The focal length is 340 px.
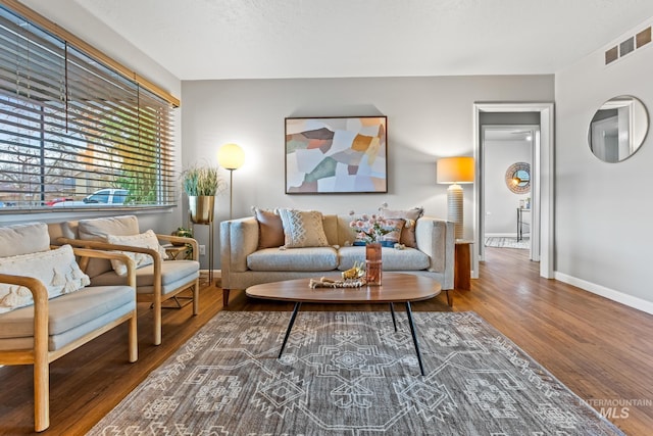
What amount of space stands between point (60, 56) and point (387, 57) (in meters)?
2.78

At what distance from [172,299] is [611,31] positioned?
4.71 m

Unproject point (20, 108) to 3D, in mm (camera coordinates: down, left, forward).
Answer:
(-650, 1819, 2045)

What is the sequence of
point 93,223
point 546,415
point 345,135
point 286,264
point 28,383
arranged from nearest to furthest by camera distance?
point 546,415, point 28,383, point 93,223, point 286,264, point 345,135

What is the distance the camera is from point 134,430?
54.2 inches

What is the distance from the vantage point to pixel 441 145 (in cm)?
410

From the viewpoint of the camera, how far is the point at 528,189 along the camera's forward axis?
28.7 feet

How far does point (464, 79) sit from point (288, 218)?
267 centimetres

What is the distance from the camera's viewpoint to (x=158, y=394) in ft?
5.38

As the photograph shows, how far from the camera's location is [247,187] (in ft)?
13.8

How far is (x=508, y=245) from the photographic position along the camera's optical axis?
711cm

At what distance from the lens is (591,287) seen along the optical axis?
3508 mm

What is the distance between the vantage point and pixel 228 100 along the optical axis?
4.16 meters

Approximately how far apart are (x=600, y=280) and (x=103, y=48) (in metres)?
5.02

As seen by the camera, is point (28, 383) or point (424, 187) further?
point (424, 187)

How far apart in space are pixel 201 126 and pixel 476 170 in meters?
3.39

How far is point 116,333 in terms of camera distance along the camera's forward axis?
2461 millimetres

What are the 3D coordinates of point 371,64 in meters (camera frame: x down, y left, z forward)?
(-1.66, -0.49, 3.73)

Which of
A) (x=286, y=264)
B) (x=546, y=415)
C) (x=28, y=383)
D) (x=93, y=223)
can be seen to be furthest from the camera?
(x=286, y=264)

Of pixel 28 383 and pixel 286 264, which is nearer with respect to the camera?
pixel 28 383

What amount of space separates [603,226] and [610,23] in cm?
181

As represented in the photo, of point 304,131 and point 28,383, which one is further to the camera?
point 304,131

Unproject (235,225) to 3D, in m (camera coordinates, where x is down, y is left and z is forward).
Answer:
(0.07, 0.84, 3.15)
